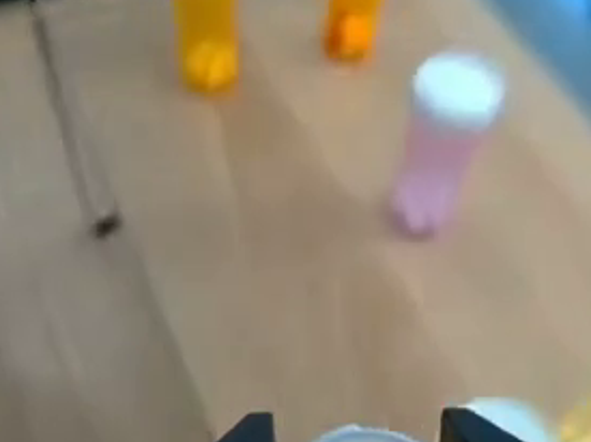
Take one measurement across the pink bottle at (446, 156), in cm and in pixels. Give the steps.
Actual size ≈ 6.5 cm
Opposite edges: (433, 233), (464, 51)
Size in pixels = sqrt((464 - 433)^2 + (233 - 51)^2) = 185 px
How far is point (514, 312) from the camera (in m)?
0.24
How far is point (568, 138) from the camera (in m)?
0.29
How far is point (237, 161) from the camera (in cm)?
26.8
